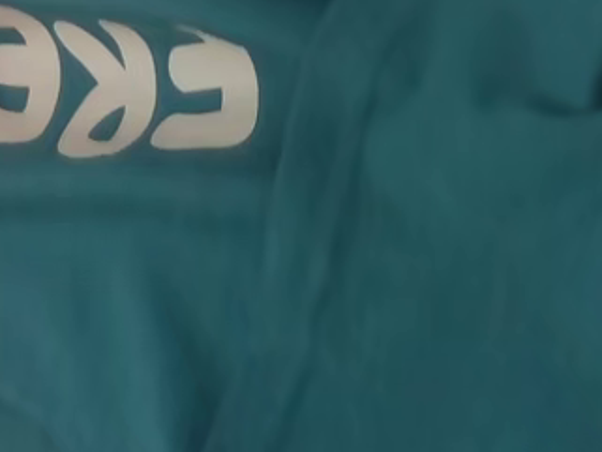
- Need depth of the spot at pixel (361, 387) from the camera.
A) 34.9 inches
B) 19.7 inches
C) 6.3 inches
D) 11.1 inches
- D) 11.1 inches
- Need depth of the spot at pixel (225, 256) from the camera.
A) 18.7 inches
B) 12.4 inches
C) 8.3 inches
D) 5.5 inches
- B) 12.4 inches
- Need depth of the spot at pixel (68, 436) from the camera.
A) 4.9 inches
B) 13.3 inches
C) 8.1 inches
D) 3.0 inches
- B) 13.3 inches
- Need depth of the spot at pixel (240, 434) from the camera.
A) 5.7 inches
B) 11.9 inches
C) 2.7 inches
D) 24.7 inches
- B) 11.9 inches
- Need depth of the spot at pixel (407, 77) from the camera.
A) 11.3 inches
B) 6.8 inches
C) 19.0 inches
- A) 11.3 inches
